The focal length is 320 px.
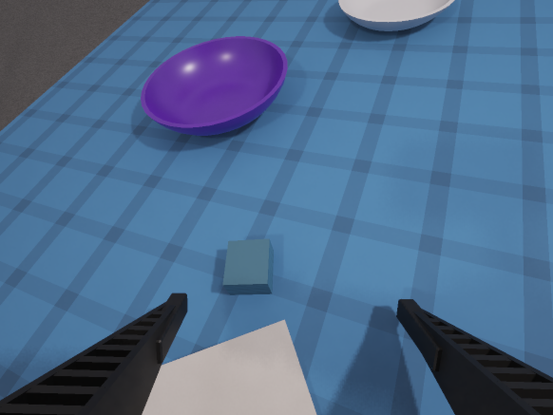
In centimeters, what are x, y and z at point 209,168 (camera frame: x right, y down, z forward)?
(-4.4, -2.5, 21.0)

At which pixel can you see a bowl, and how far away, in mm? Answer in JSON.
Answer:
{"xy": [215, 85], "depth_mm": 258}

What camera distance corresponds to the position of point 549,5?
0.25m

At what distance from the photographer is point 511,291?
0.14m

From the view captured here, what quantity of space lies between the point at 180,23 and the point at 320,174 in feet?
0.88

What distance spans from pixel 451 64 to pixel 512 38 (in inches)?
2.00

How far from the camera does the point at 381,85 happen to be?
0.758 ft

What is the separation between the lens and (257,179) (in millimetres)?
198

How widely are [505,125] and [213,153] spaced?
0.584 ft

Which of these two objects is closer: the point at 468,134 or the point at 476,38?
the point at 468,134

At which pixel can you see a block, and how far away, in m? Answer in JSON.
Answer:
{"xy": [249, 267], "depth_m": 0.150}

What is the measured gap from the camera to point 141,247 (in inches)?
7.18

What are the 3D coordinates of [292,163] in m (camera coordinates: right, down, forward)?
(0.010, -0.027, 0.201)

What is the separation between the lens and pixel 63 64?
1.95m

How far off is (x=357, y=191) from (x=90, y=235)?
6.28 inches

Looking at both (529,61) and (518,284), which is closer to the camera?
(518,284)

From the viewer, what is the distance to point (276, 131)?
0.22 m

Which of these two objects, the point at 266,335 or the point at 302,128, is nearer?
the point at 266,335

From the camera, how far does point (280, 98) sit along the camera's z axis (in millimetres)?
242
